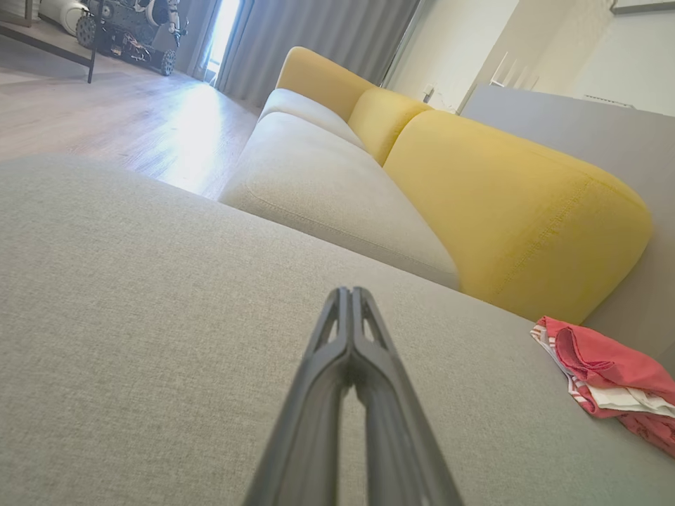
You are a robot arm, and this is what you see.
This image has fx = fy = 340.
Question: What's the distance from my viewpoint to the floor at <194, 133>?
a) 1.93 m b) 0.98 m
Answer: a

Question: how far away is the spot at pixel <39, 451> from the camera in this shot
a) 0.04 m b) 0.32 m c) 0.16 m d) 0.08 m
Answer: c

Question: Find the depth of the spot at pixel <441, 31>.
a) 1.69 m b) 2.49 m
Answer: b

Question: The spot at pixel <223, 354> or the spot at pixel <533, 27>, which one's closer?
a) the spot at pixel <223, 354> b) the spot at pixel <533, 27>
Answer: a

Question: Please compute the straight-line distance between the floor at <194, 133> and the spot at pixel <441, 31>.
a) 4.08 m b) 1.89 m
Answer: b

